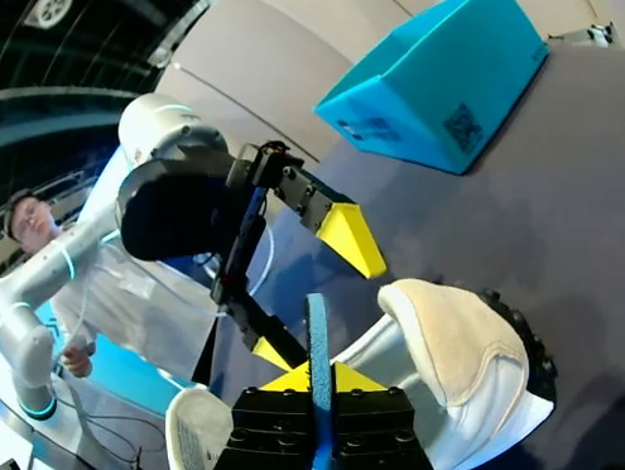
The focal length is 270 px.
**Find the depth of the point at (400, 86). In centimeters, please. Round it.**
21

**Please report the distance between the lens and the point at (124, 191). In centimeters, please. Round it.**
13

**Depth of the point at (253, 73) from the viewer? In centimeters, please. Round it.**
147

**How far off is the point at (191, 450) from whoever took this picture? In centimeters, please. Round it.**
8

**The point at (408, 154) and the point at (474, 399): which of them is farther from the lens?**
point at (408, 154)

